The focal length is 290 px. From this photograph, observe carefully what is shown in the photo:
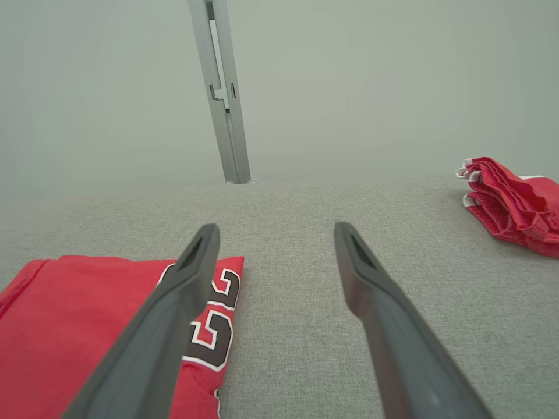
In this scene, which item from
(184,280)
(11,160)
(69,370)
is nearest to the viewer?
(184,280)

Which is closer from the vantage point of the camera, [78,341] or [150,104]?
[78,341]

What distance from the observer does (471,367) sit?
8.20 inches

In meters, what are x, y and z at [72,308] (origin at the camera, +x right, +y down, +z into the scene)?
(-0.171, 0.082, 0.226)

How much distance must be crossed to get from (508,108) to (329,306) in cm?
75.0

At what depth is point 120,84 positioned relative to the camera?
2.366ft

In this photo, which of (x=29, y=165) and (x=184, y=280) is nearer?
(x=184, y=280)

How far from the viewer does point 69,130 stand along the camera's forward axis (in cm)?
79.2

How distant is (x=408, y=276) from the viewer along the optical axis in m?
0.282

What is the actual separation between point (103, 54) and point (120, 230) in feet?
1.829

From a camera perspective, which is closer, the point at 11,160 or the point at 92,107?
the point at 92,107

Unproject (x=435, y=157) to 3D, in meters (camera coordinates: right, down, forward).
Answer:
(0.409, -0.136, 0.775)

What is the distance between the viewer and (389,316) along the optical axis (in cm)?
7.2

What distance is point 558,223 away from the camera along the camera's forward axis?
278 millimetres

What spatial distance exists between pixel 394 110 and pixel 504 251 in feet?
1.664

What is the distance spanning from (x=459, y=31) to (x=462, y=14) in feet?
0.102

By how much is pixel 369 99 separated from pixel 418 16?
19.2 cm

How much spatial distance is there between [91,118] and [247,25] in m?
0.498

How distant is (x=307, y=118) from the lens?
0.741 meters

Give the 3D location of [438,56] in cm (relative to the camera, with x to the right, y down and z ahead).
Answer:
(35.9, -34.5, 65.7)

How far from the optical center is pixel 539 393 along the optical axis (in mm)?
191

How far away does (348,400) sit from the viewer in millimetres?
197

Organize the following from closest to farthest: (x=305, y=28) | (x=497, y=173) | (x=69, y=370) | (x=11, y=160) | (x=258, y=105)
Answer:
(x=69, y=370)
(x=497, y=173)
(x=305, y=28)
(x=258, y=105)
(x=11, y=160)
